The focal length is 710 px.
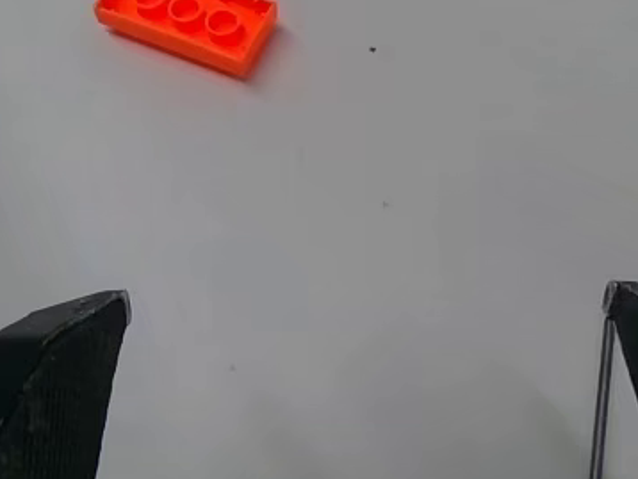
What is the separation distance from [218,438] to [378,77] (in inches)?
5.61

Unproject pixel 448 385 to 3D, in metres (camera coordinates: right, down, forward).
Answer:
(0.039, 0.045, 0.215)

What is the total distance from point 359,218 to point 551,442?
92mm

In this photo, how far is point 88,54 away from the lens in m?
0.262

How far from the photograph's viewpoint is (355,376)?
215 mm

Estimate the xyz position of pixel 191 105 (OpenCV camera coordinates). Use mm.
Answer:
(-46, -49, 255)

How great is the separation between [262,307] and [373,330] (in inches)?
1.41

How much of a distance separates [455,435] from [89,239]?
0.133m

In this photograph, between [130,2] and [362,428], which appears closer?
[362,428]

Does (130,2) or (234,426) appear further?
(130,2)

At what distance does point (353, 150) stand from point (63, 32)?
121mm

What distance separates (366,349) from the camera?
0.219 m

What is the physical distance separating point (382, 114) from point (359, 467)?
124 millimetres

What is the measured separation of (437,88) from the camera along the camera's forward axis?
0.861 feet

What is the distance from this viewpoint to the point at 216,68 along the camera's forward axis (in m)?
0.262

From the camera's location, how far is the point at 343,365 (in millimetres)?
217

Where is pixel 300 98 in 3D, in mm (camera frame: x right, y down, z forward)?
(-7, -52, 258)

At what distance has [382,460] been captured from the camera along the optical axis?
20.4cm

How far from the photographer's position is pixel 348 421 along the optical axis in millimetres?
209

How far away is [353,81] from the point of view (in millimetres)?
262
